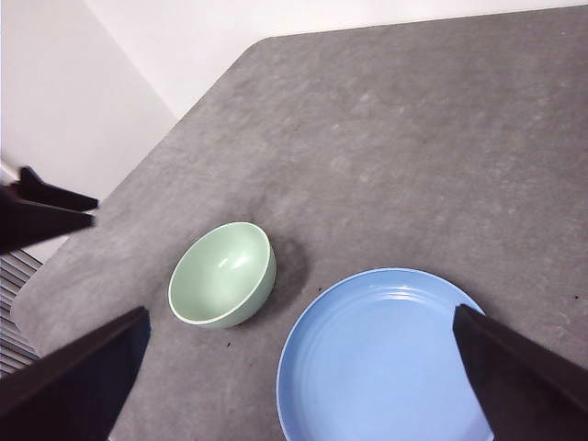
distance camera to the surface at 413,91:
61.8 centimetres.
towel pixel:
Towel not visible.
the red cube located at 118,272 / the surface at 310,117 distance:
Red cube not visible.
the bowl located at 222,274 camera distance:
54.0 centimetres.
